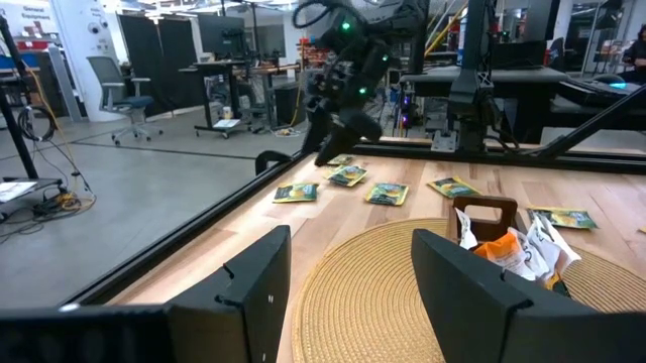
**how far away is the point at (368, 284) from the camera in this shot
Reply in plain English.**
The depth is 0.33m.

**The point at (40, 21) is less than 7m from camera, true?**
yes

**Of the point at (474, 56) and the point at (232, 38), which sits deeper in the scene? Reply in plain English.**
I think the point at (232, 38).

**Report the depth value at the point at (97, 137). Reply in plain English.**
Close to 3.70m.

**how far the point at (368, 284) from the point at (232, 38)
Reply in plain English.**
roughly 3.95m

